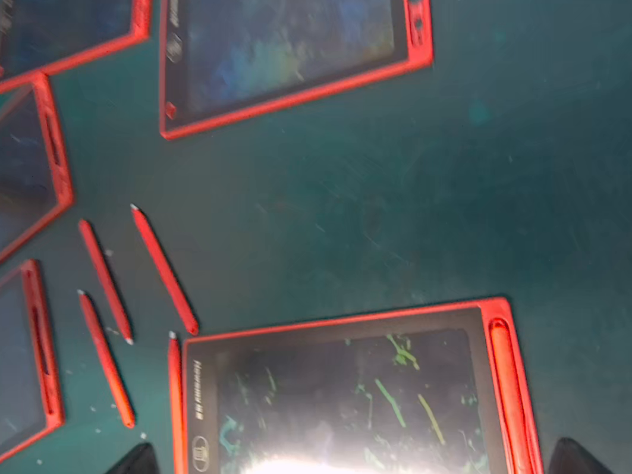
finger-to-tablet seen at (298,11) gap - 12 in.
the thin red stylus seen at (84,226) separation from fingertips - 14 in.
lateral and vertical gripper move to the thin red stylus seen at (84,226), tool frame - Left by 9 in and down by 2 in.
